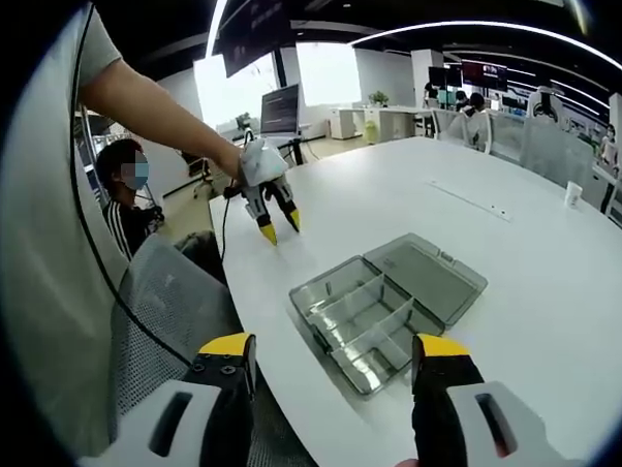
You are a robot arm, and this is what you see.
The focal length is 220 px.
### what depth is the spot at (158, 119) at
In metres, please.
Looking through the camera, the spot at (158, 119) is about 0.265 metres away.

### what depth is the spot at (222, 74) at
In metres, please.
Looking through the camera, the spot at (222, 74) is about 3.092 metres away.

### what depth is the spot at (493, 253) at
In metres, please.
Looking through the camera, the spot at (493, 253) is about 0.299 metres away.

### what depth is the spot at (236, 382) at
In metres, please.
Looking through the camera, the spot at (236, 382) is about 0.064 metres away.

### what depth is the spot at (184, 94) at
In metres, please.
Looking through the camera, the spot at (184, 94) is about 2.984 metres away.

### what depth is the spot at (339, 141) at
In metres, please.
Looking through the camera, the spot at (339, 141) is about 4.551 metres away.

